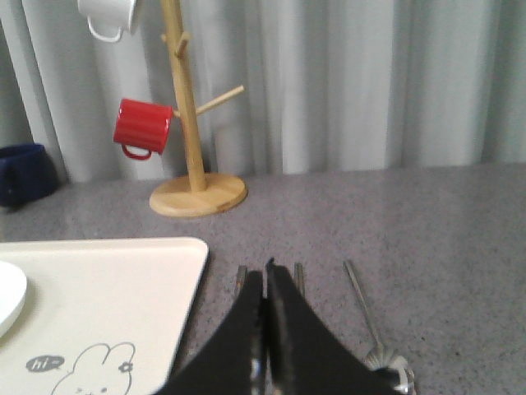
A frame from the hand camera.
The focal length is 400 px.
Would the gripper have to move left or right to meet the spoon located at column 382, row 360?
right

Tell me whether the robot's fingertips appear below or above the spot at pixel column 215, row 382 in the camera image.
above

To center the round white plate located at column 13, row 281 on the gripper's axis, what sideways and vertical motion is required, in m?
left: 0.269 metres, down: 0.176 metres

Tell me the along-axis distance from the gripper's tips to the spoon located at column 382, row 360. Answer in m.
0.157 metres

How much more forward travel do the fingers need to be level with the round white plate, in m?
0.274 metres

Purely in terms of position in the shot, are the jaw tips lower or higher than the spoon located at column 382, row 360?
higher

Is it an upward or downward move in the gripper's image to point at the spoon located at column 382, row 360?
down

